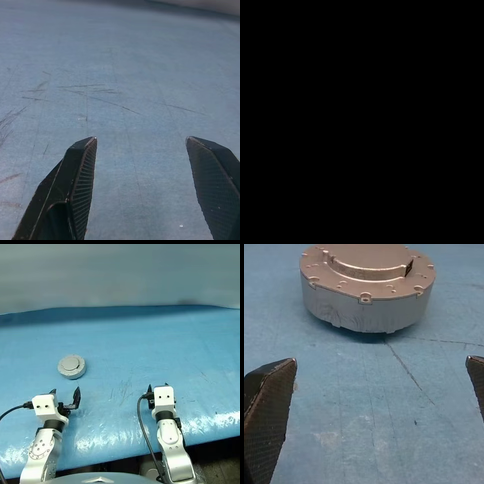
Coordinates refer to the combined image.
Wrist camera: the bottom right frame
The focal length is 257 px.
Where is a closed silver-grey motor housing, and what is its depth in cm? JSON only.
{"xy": [367, 286], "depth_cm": 20.5}
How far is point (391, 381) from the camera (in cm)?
19.6
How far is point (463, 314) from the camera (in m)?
0.266
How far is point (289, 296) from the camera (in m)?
0.266
